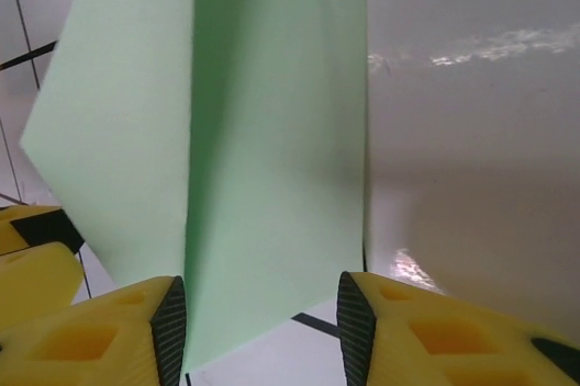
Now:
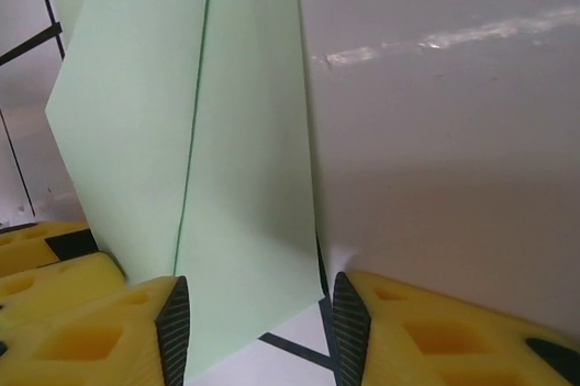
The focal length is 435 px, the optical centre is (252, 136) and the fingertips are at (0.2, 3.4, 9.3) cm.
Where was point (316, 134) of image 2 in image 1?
[370, 129]
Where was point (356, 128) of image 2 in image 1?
[409, 126]
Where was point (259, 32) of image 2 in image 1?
[324, 37]
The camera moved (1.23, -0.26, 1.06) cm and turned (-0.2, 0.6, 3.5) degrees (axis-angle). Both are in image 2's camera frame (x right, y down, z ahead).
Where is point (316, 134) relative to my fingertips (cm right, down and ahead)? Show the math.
In image 1: (370, 129)
Lens distortion: small
Without the rotation = (370, 129) rotated by (0.2, -0.6, -3.5) degrees = (364, 120)
Parallax in x = 364 - 316 = 48 px
Pixels from centre = 364 - 252 = 112 px
Depth = (focal length * move right - pixels from centre * move ahead) / parallax = (435 * 1.23 - 112 * 1.06) / 48 = (535.05 - 118.72) / 48 = 416.33 / 48 = 8.7 cm
Right of the camera = (x - centre x) * depth / focal length = (316 - 252) * 8.7 / 435 = 1.3 cm
Down from the camera = (y - centre y) * depth / focal length = (134 - 136) * 8.7 / 435 = 0.0 cm
From the fingertips = (right, down, depth) - fingertips = (1.3, 0.0, 8.7) - (0.2, 3.4, 9.3) = (1.1, -3.4, -0.6) cm
Between the fingers? no
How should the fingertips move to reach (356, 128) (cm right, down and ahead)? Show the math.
In image 1: (409, 126)
Lens distortion: small
Without the rotation = (409, 126) rotated by (0.2, -0.6, -3.5) degrees = (403, 115)
Parallax in x = 403 - 356 = 47 px
Pixels from centre = 403 - 252 = 151 px
Depth = (focal length * move right - pixels from centre * move ahead) / parallax = (435 * 1.23 - 151 * 1.06) / 47 = (535.05 - 160.06) / 47 = 374.99 / 47 = 8.0 cm
Right of the camera = (x - centre x) * depth / focal length = (356 - 252) * 8.0 / 435 = 1.9 cm
Down from the camera = (y - centre y) * depth / focal length = (128 - 136) * 8.0 / 435 = -0.1 cm
From the fingertips = (right, down, depth) - fingertips = (1.9, -0.1, 8.0) - (0.2, 3.4, 9.3) = (1.7, -3.5, -1.3) cm
Between the fingers? no
